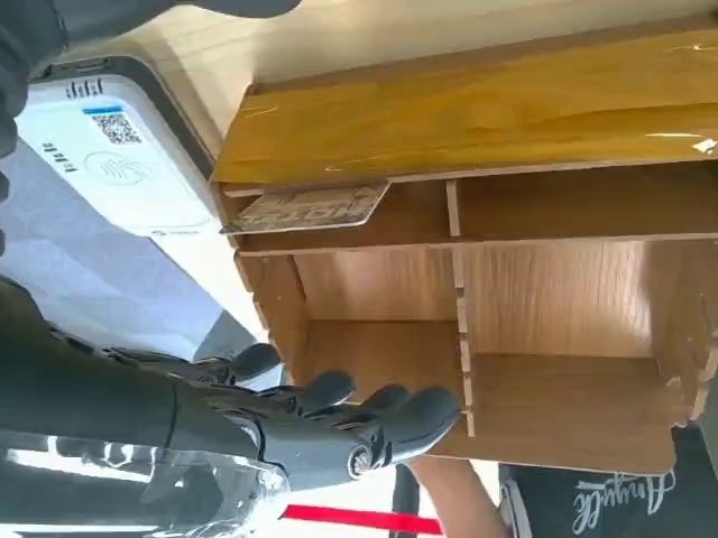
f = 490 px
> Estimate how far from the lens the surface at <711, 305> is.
The surface at <711, 305> sits about 7.8 inches away.
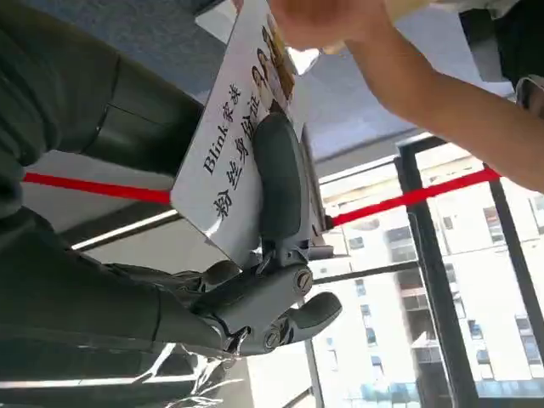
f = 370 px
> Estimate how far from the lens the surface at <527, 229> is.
The surface at <527, 229> sits about 118.4 inches away.
